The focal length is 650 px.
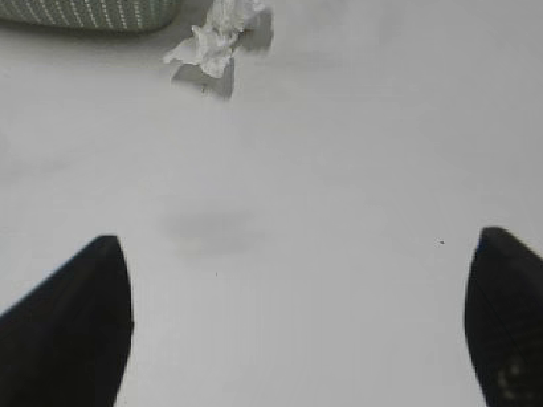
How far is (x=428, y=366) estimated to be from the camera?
1.063 ft

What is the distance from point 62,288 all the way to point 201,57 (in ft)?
1.18

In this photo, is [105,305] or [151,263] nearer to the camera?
[105,305]

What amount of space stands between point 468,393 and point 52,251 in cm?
23.0

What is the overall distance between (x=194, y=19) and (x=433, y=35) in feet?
0.59

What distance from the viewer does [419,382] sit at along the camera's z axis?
1.050 feet

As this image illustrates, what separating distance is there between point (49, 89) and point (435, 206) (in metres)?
0.27

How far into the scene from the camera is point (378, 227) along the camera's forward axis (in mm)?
371

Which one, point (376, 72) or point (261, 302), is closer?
point (261, 302)

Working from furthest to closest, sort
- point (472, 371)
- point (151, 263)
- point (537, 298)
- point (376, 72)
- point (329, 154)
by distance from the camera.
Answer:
point (376, 72) > point (329, 154) > point (151, 263) > point (472, 371) > point (537, 298)

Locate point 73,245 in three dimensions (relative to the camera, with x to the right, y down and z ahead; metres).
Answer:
(-0.109, 0.023, 0.371)

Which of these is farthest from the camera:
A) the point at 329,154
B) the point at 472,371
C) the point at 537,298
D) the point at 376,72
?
the point at 376,72

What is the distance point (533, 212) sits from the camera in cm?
37.5

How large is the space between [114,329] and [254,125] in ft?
1.03

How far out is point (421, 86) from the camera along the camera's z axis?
43.6 cm

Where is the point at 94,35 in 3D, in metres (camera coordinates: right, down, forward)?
(-0.129, -0.123, 0.475)

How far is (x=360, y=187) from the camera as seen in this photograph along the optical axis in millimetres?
388

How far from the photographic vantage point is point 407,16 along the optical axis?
0.48 meters

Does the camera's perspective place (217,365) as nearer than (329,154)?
Yes

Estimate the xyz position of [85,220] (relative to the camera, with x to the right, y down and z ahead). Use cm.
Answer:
(-10.6, 0.9, 38.1)

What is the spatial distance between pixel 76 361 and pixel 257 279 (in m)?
0.26

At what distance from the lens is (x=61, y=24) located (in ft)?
1.52

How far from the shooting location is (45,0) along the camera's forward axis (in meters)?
0.44
